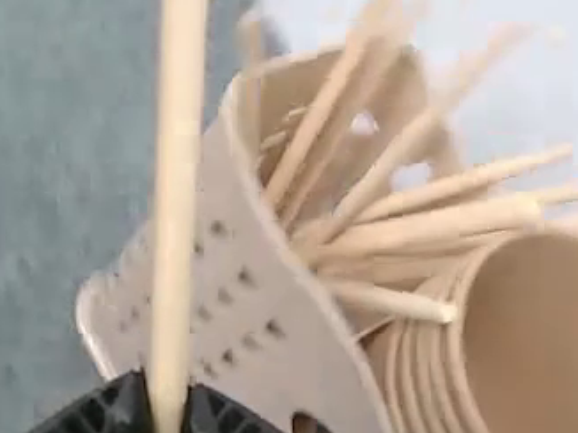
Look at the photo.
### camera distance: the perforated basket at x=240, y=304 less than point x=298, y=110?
Yep.

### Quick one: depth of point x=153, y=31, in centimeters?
It's 41.3 cm away.

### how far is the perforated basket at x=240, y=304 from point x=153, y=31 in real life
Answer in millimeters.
I'd say 232 mm.

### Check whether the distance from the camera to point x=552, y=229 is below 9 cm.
Nope.

